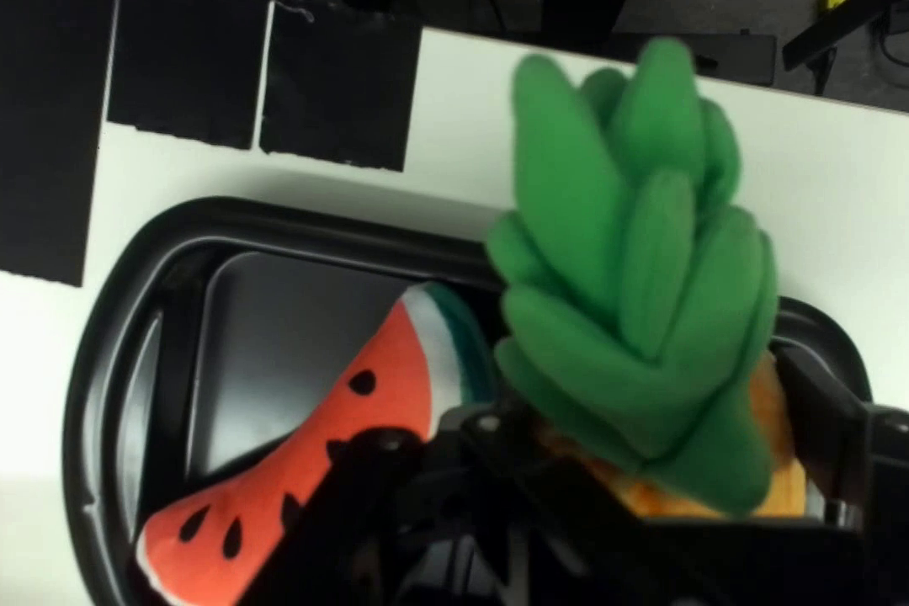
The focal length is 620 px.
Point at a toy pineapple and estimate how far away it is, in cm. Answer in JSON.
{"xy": [645, 311], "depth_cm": 9.9}
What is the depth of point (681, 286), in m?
0.100
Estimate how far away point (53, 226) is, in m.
0.215
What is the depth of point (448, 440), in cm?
12.3
